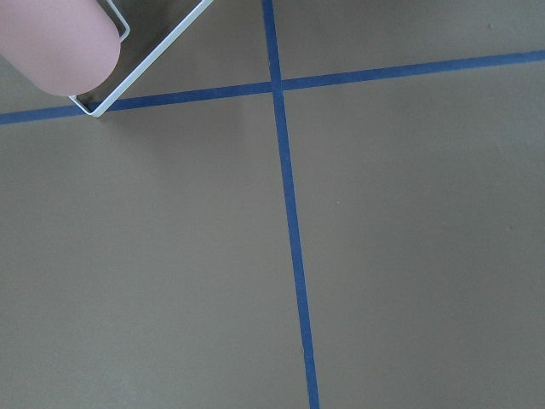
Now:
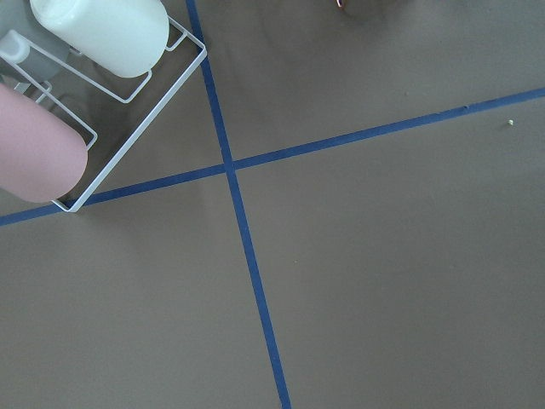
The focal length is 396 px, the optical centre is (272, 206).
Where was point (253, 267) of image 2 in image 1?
[290, 203]
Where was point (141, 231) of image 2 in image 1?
[171, 147]
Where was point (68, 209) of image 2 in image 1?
[90, 112]
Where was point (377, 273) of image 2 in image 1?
[425, 225]
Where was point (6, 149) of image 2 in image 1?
[30, 16]
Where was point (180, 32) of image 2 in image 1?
out of view
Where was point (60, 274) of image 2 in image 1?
[77, 185]
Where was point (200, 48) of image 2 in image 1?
out of view
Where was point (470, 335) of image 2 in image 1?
[513, 302]
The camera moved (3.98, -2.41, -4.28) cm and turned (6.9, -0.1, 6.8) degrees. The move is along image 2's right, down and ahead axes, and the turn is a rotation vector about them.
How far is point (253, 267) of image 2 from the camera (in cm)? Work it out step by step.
Same point in image 1: (290, 203)
Lens distortion: small
With the camera's turn undone = (290, 203) rotated by (-6.9, 0.1, -6.8) degrees = (293, 249)
Shift in x = 293 - 253 = 40 px
Pixels from centre = 293 - 272 = 21 px
Depth = (focal length * move right - pixels from centre * move ahead) / shift = (396 * 3.98 - 21 * (-4.28)) / 40 = (1576.08 - (-89.88)) / 40 = 1665.96 / 40 = 41.6 cm
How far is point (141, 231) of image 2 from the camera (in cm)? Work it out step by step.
Same point in image 1: (171, 147)
Lens distortion: small
With the camera's turn undone = (171, 147) rotated by (-6.9, 0.1, -6.8) degrees = (169, 207)
Shift in x = 169 - 141 = 28 px
Pixels from centre = 169 - 272 = -103 px
Depth = (focal length * move right - pixels from centre * move ahead) / shift = (396 * 3.98 - (-103) * (-4.28)) / 28 = (1576.08 - 440.84) / 28 = 1135.24 / 28 = 40.5 cm
